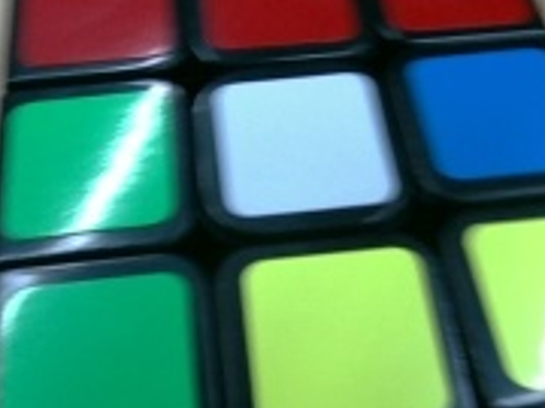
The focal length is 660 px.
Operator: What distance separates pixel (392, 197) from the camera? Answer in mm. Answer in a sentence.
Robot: The z-distance from the camera to pixel (392, 197) is 66mm.
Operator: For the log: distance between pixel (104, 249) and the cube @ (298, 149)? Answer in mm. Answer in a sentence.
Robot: As the crow flies, pixel (104, 249) to the cube @ (298, 149) is 22mm.
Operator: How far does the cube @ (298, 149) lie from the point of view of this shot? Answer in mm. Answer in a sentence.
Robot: The distance from the camera to the cube @ (298, 149) is 69mm.
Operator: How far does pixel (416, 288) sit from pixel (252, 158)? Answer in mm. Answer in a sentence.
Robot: Between pixel (252, 158) and pixel (416, 288), the distance is 21mm.
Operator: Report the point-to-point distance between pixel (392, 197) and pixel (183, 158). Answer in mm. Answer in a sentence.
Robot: The estimated distance from pixel (183, 158) to pixel (392, 197) is 22mm.
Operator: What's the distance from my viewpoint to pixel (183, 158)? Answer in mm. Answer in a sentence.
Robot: From where the picture was taken, pixel (183, 158) is about 69mm away.
